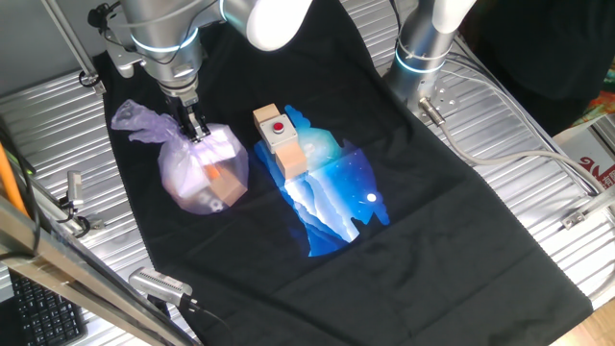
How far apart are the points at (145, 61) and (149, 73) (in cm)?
3.0
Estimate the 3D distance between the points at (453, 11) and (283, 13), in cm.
46.5
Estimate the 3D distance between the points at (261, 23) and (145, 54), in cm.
20.0
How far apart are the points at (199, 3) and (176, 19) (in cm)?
4.0
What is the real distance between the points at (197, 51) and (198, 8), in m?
0.094
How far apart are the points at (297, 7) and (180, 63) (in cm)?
20.9
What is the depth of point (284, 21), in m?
0.616
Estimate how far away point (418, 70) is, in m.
1.079
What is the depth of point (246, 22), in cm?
60.9
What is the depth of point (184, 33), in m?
0.650
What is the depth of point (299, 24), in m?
0.646
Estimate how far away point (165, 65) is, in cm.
68.7
